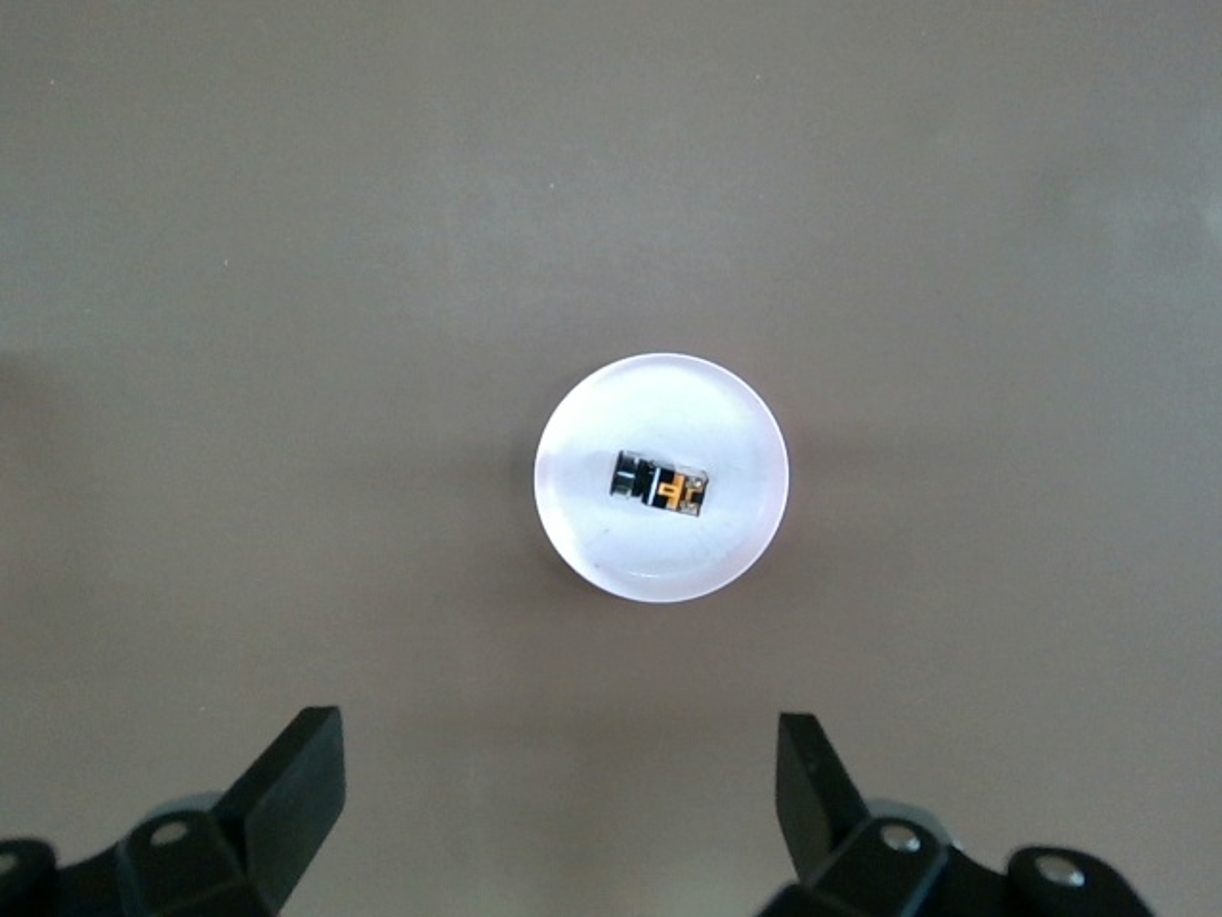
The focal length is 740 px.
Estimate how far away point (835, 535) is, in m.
0.565
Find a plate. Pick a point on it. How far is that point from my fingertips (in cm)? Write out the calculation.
Where the fingertips would meet: at (567, 730), depth ~ 16.4 cm
Plate: at (659, 459), depth ~ 55.2 cm
Ahead = object depth - fingertip depth = 55.2 - 16.4 = 38.8 cm
Right of the fingertips ~ 4.3 cm
Down from the fingertips ~ -6.1 cm
Distance = sqrt(ahead**2 + right**2 + down**2) = sqrt(38.8**2 + 4.3**2 + (-6.1)**2) = 39.5 cm
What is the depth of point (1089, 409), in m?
0.549
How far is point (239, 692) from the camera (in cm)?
58.4
